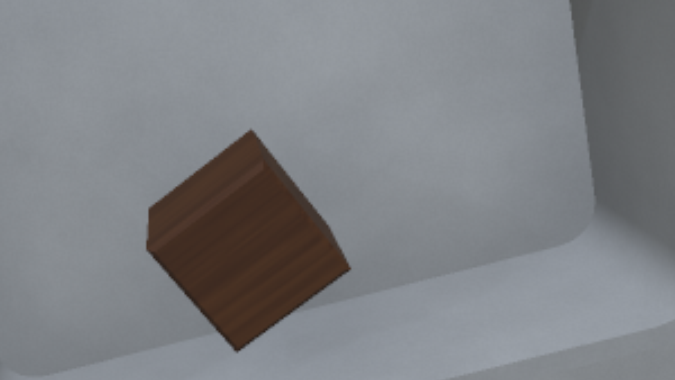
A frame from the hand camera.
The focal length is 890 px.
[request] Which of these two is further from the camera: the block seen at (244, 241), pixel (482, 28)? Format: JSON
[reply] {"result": "pixel (482, 28)"}
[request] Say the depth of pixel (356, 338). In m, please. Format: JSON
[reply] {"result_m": 0.232}
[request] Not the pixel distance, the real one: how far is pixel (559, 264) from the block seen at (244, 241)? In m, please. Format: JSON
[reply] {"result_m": 0.092}
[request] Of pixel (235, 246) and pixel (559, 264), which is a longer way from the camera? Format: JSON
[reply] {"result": "pixel (559, 264)"}
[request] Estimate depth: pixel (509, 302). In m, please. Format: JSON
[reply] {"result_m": 0.235}
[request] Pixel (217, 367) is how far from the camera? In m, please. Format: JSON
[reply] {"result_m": 0.231}
